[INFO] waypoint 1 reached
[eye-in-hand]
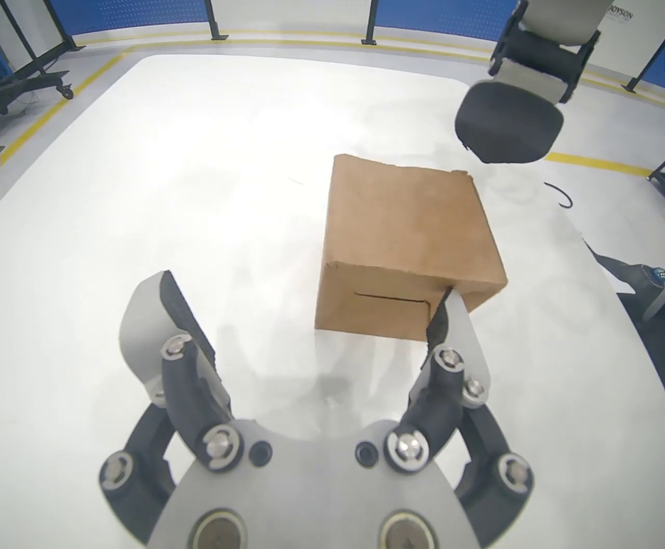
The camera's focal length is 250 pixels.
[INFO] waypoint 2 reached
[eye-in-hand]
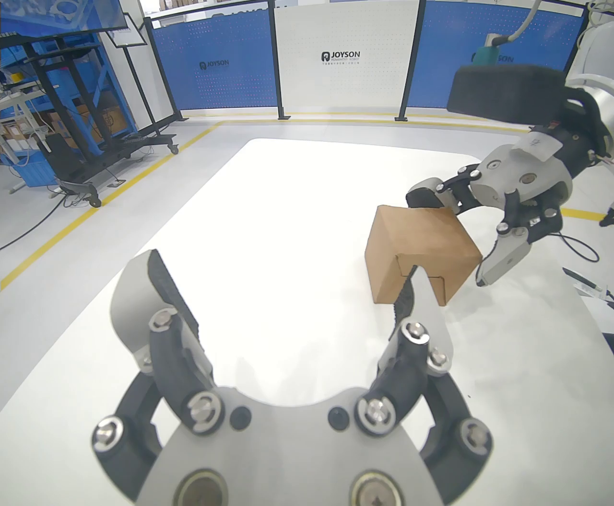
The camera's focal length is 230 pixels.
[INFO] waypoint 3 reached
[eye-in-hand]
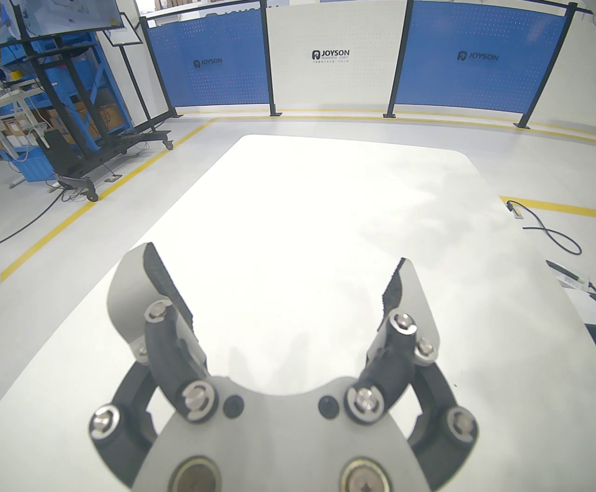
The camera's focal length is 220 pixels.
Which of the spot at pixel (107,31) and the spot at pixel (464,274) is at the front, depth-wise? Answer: the spot at pixel (464,274)
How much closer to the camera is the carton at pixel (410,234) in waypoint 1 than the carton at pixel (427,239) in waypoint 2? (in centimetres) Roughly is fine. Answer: 10 cm
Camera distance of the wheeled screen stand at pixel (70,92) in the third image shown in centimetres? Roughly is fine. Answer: 182 cm
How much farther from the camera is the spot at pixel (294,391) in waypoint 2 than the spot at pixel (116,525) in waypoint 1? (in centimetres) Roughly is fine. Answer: 9 cm
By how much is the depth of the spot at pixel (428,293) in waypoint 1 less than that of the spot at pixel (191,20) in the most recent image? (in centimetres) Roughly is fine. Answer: 222 cm
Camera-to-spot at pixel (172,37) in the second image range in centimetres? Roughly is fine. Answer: 250 cm
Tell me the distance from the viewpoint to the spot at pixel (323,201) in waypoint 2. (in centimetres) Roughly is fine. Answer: 41 cm
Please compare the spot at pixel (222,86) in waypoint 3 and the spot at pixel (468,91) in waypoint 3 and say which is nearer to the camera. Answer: the spot at pixel (468,91) in waypoint 3
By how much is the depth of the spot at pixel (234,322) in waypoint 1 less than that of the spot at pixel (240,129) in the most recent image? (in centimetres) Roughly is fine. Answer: 242 cm
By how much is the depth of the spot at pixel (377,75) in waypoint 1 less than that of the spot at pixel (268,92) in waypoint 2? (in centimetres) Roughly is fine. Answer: 231 cm
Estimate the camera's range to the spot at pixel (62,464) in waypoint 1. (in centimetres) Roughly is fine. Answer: 12 cm
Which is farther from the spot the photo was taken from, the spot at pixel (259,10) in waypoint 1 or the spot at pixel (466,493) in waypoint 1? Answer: the spot at pixel (259,10) in waypoint 1
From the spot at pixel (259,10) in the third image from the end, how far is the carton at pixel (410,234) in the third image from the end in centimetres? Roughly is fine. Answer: 312 cm
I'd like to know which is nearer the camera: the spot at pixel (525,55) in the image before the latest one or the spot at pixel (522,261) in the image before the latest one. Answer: the spot at pixel (522,261) in the image before the latest one
